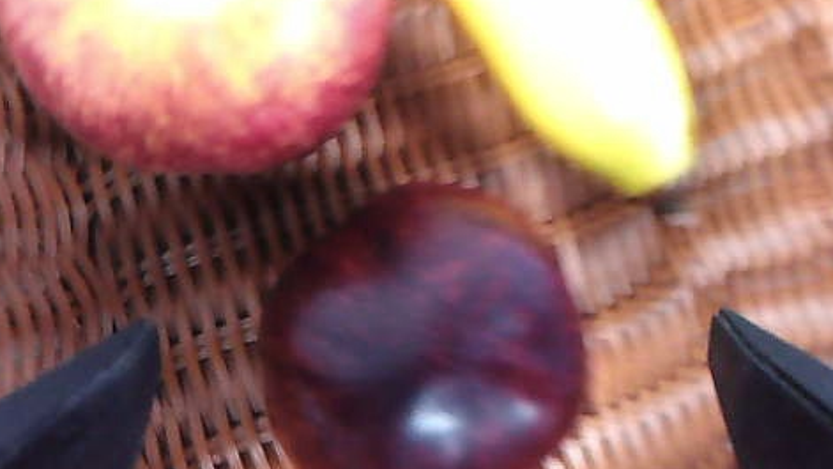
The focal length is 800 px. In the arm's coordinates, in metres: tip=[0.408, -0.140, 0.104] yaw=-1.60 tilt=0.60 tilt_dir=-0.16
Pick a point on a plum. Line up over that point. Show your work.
Plum: pixel (427, 349)
Where the gripper would land: (441, 337)
Error right in the image ≈ -0.002 m
Error up in the image ≈ -0.001 m
Image right, in the arm's axes = (cos(yaw), sin(yaw)) = (cos(-1.60), sin(-1.60)) = (-0.029, -1.000)
Image up, in the arm's axes = (-sin(yaw), cos(yaw)) = (1.000, -0.029)
Move = error right × image right + error up × image up = -0.002 × (-0.029, -1.000) + (-0.001) × (1.000, -0.029) = (-0.001, 0.002) m
Goal = tip + move = (0.408, -0.140) + (-0.001, 0.002) = (0.407, -0.138) m
Length of the move = √((-0.001)² + 0.002²) = 0.002 m
Lined up before the move (within 0.02 m)? 0.002 < 0.02, so yes
